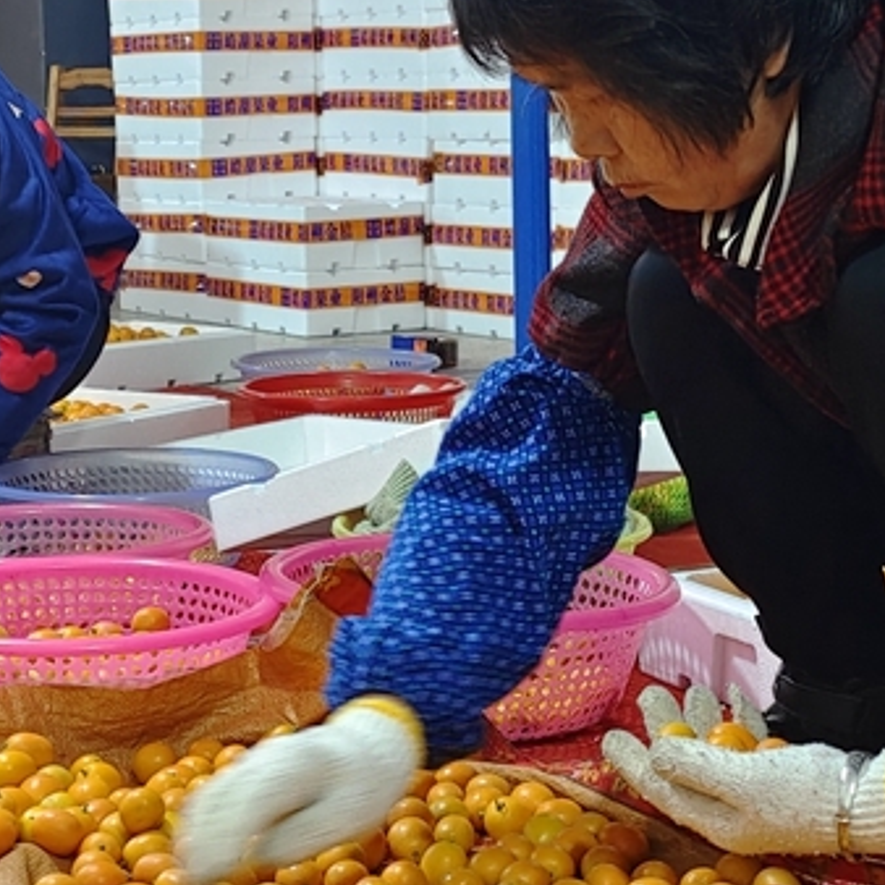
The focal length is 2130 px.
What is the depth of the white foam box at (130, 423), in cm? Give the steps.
Opposite edges: (51, 422), (230, 415)
Actual size ≈ 34.5 cm
Apparent size = √((230 − 51)² + (422 − 415)²) = 179 px
Distance = focal length × actual size / apparent size = 2130 × 34.5 / 179 = 410.5 cm
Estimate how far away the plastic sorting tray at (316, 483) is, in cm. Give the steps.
Opposite edges: (208, 503), (441, 440)
Actual size ≈ 31.4 cm
Apparent size = √((441 − 208)² + (503 − 440)²) = 241 px
Distance = focal length × actual size / apparent size = 2130 × 31.4 / 241 = 277.5 cm
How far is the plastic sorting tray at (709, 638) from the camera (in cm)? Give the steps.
Opposite edges: (645, 632), (779, 668)
Actual size ≈ 16.4 cm
Apparent size = √((779 − 645)² + (668 − 632)²) = 139 px
Distance = focal length × actual size / apparent size = 2130 × 16.4 / 139 = 251.3 cm
